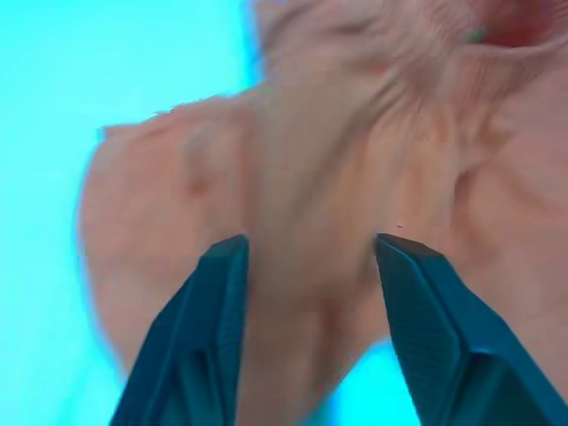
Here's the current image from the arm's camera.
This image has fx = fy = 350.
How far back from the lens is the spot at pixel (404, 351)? 0.082 m
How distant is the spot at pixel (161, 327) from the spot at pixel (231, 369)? 0.019 m
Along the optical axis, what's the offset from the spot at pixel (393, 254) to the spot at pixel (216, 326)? -0.024 m
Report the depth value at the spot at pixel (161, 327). 0.065 m
